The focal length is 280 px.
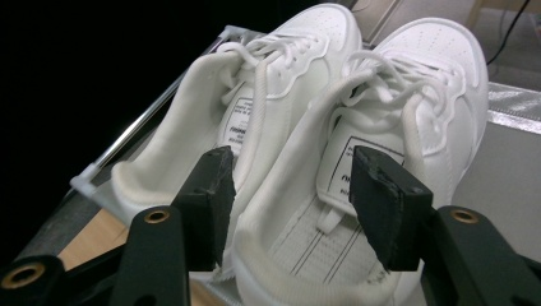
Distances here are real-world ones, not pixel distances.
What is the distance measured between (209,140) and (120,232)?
34.0 centimetres

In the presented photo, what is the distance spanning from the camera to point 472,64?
0.197m

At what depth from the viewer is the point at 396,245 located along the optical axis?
73 millimetres

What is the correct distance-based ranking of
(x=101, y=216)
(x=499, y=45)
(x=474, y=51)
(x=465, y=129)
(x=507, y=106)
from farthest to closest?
1. (x=499, y=45)
2. (x=101, y=216)
3. (x=507, y=106)
4. (x=474, y=51)
5. (x=465, y=129)

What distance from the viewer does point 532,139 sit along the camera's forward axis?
21.9 cm

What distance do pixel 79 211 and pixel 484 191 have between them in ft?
4.714

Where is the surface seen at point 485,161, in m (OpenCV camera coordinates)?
(0.171, 0.007, 0.218)

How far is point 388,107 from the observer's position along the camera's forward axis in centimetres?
16.8

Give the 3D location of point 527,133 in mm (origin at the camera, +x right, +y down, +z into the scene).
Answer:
(207, -16, 222)

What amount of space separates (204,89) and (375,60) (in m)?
0.116

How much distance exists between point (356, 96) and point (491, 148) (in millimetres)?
135

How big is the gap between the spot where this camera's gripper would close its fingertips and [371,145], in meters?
0.081

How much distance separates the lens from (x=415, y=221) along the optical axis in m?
0.071

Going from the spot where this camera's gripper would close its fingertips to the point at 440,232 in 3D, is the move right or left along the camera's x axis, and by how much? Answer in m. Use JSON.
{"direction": "right", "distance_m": 0.031}

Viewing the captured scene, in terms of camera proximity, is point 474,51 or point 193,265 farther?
point 474,51

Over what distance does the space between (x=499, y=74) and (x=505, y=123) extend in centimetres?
115.0

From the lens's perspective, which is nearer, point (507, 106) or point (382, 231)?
point (382, 231)

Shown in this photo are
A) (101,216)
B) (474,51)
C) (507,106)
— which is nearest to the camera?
(474,51)

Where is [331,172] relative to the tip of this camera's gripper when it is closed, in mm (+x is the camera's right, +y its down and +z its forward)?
(30, 6, 65)

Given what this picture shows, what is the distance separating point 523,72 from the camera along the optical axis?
1.069 meters

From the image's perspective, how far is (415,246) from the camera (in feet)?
0.240

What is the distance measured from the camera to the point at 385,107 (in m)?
0.170

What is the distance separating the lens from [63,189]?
117.8 cm

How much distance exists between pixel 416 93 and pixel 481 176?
0.367ft

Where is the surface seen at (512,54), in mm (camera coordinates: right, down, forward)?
(991, -403, 1126)

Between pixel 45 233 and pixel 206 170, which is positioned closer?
pixel 206 170

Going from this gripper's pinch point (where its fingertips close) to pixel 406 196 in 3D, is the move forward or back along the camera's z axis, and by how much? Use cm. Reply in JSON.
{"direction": "back", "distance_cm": 4.3}
